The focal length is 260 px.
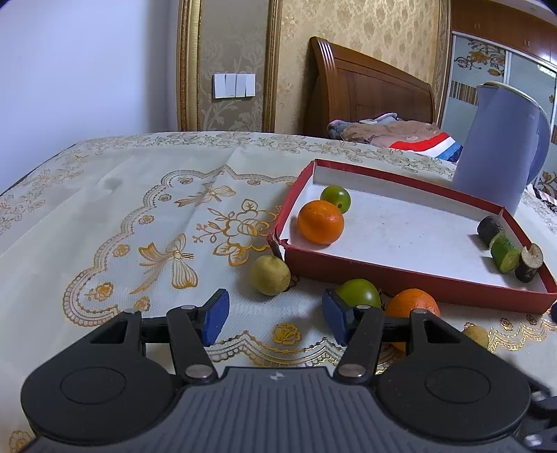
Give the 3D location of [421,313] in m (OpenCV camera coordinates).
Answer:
(0.058, 0.033, 0.089)

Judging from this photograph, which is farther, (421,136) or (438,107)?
(438,107)

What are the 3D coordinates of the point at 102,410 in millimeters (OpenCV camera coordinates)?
(-39, 40, 38)

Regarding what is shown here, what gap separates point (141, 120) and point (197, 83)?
0.738ft

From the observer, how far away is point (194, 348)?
0.070 metres

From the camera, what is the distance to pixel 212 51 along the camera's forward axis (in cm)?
69.6

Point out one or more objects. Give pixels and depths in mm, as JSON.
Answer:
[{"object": "red tray", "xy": [410, 278], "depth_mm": 173}, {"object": "embroidered tablecloth", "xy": [104, 195], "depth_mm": 298}]

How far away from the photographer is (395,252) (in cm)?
24.2

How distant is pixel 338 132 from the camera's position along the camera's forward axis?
3.443 ft

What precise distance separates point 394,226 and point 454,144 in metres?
1.850

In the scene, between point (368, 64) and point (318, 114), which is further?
point (368, 64)

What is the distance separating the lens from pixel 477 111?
1.039ft

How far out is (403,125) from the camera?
130.0cm

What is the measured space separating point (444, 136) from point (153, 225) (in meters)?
1.930

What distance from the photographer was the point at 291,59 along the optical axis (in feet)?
3.130

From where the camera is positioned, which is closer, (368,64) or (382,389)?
(382,389)

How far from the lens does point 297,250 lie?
183 mm

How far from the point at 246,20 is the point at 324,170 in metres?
0.783
